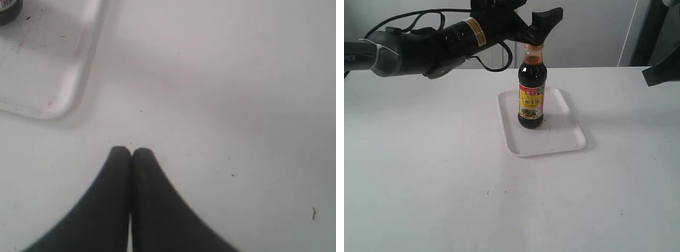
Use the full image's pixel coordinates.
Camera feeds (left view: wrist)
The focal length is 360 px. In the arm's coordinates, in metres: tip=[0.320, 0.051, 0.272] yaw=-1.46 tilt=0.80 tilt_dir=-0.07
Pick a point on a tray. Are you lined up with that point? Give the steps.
Tray: pixel (56, 59)
Where the gripper would land if it went straight down: (74, 222)
Error right in the image ≈ -0.036 m
Error up in the image ≈ 0.178 m
Image right, in the arm's axes = (cos(yaw), sin(yaw)) = (cos(-1.46), sin(-1.46)) = (0.111, -0.994)
Image up, in the arm's axes = (-sin(yaw), cos(yaw)) = (0.994, 0.111)
Move = error right · image right + error up · image up = -0.036 · (0.111, -0.994) + 0.178 · (0.994, 0.111) = (0.173, 0.056) m
New position = tip + move = (0.320, 0.051) + (0.173, 0.056) = (0.493, 0.107) m
Length of the move = √(0.173² + 0.056²) = 0.182 m
Lined up (within 0.02 m)? 0.182 ≥ 0.02, so no
